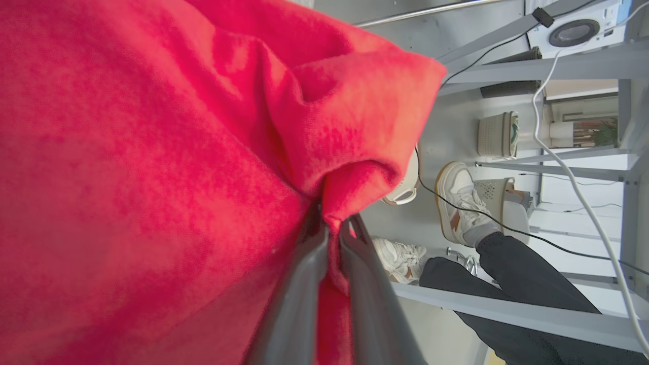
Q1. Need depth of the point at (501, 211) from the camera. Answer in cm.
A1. 86.1cm

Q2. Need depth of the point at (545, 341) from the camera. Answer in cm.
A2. 52.1cm

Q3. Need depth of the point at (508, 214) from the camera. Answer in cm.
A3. 85.0cm

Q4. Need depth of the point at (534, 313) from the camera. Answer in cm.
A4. 50.1cm

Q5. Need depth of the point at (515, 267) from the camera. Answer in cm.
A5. 60.4cm

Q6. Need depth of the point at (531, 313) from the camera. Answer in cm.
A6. 50.2cm

